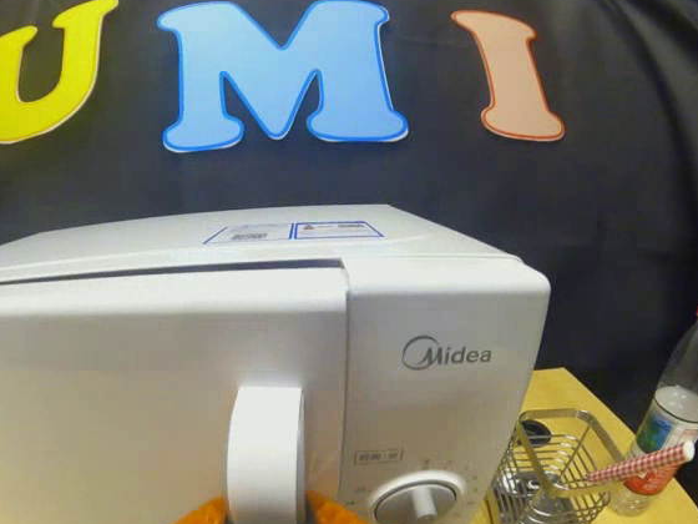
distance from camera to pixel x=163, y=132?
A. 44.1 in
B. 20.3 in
B. 20.3 in
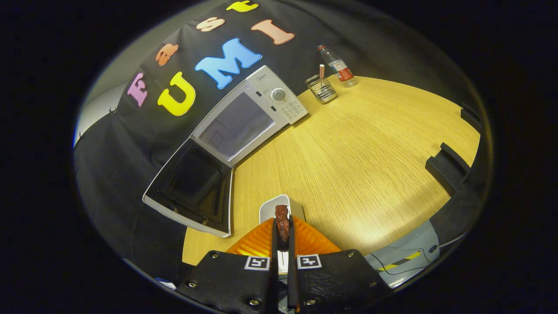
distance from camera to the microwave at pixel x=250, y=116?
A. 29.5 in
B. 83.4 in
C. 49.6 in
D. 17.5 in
D. 17.5 in
